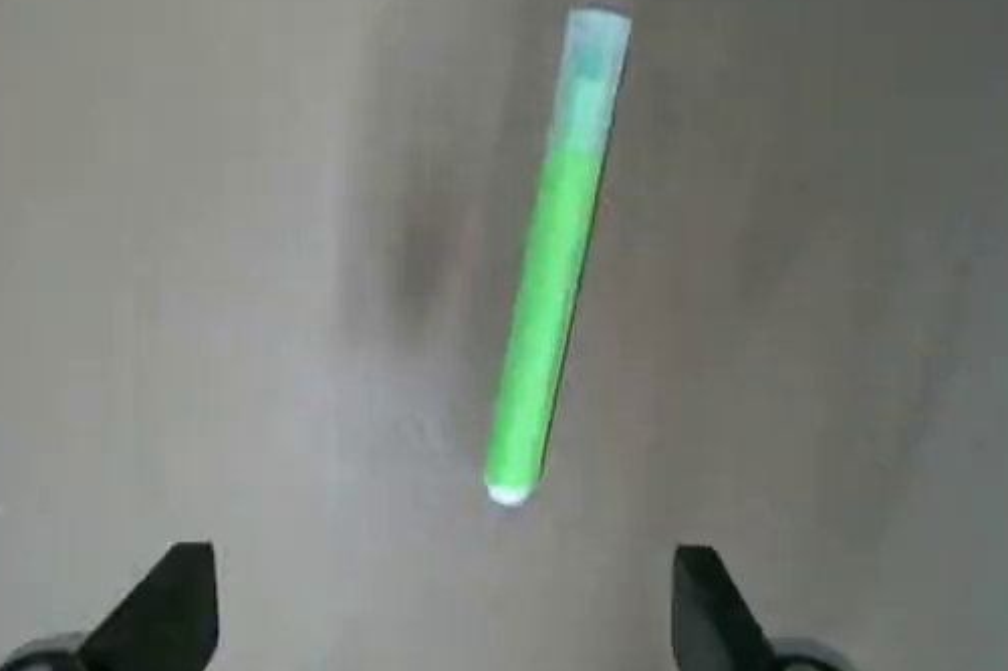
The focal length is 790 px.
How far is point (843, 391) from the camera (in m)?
0.212
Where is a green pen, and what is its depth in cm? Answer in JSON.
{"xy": [597, 35], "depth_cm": 19.1}
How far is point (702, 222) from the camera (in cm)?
20.6
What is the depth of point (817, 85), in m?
0.195
